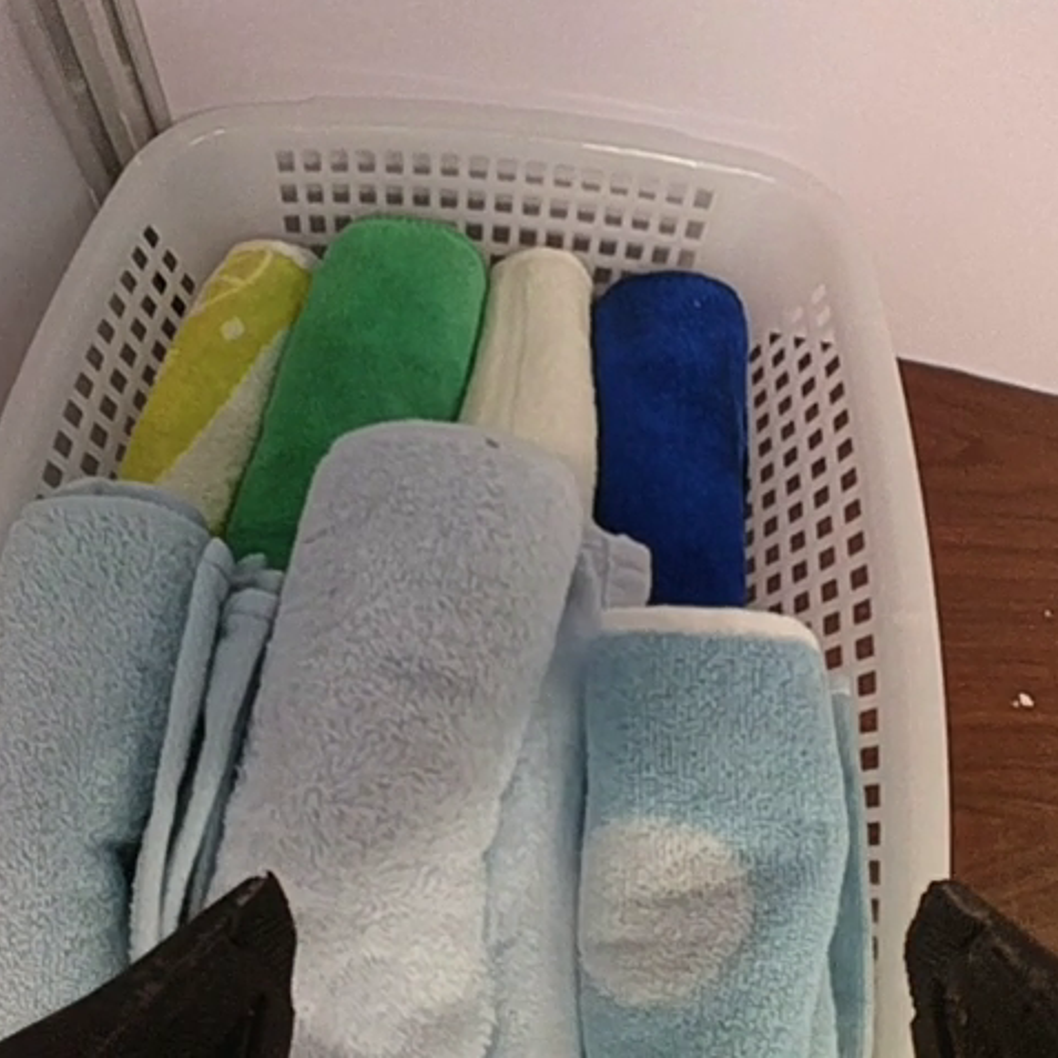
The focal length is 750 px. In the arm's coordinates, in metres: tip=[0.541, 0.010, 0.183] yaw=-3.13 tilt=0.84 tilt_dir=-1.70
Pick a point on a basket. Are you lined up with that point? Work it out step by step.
Basket: at (635, 198)
Spot straight below the gripper: (561, 905)
Gap right in the image ≈ 0.025 m
Gap up in the image ≈ 0.231 m
Image right, in the arm's axes = (cos(yaw), sin(yaw)) = (cos(-3.13), sin(-3.13)) = (-1.000, -0.012)
Image up, in the arm's axes = (-sin(yaw), cos(yaw)) = (0.012, -1.000)
Move = gap right * image right + gap up * image up = 0.025 * (-1.000, -0.012) + 0.231 * (0.012, -1.000) = (-0.022, -0.231) m
Target = tip + move = (0.541, 0.010) + (-0.022, -0.231) = (0.519, -0.221) m
Distance to move = sqrt((-0.022)^2 + (-0.231)^2) = 0.232 m
Lined up (within 0.02 m)? 0.232 >= 0.02, so no
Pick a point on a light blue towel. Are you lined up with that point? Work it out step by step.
Light blue towel: at (89, 597)
Spot straight below the gripper: (561, 905)
Gap right in the image ≈ -0.114 m
Gap up in the image ≈ 0.060 m
Image right, in the arm's axes = (cos(yaw), sin(yaw)) = (cos(-3.13), sin(-3.13)) = (-1.000, -0.012)
Image up, in the arm's axes = (-sin(yaw), cos(yaw)) = (0.012, -1.000)
Move = gap right * image right + gap up * image up = -0.114 * (-1.000, -0.012) + 0.060 * (0.012, -1.000) = (0.115, -0.059) m
Target = tip + move = (0.541, 0.010) + (0.115, -0.059) = (0.656, -0.049) m
Distance to move = sqrt(0.115^2 + (-0.059)^2) = 0.129 m
Lined up (within 0.02 m)? 0.129 >= 0.02, so no
